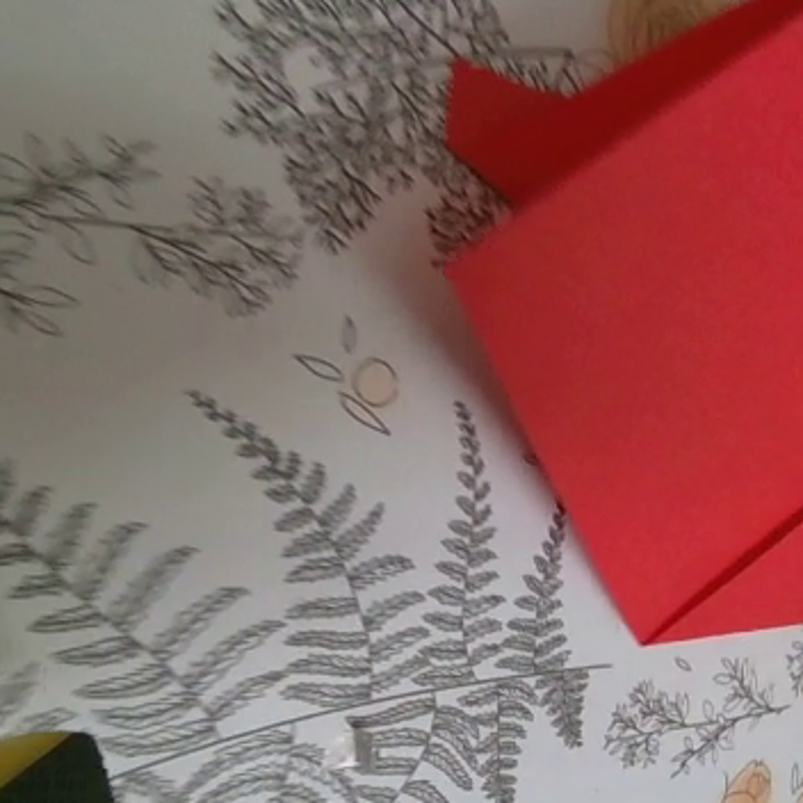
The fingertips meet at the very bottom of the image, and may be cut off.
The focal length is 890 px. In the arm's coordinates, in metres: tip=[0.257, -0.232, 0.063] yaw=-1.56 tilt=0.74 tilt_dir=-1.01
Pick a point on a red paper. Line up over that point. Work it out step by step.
Red paper: at (712, 304)
Where the gripper would land: (298, 649)
Offset right in the picture: about 0.066 m
Offset up in the picture: about 0.051 m
Picture right, in the arm's axes = (cos(yaw), sin(yaw)) = (cos(-1.56), sin(-1.56)) = (0.011, -1.000)
Picture up, in the arm's axes = (-sin(yaw), cos(yaw)) = (1.000, 0.011)
Move = offset right * picture right + offset up * picture up = 0.066 * (0.011, -1.000) + 0.051 * (1.000, 0.011) = (0.052, -0.065) m
Target = tip + move = (0.257, -0.232) + (0.052, -0.065) = (0.309, -0.297) m
Distance to move = sqrt(0.052^2 + (-0.065)^2) = 0.083 m
Lined up before the move (within 0.02 m)? 0.083 >= 0.02, so no
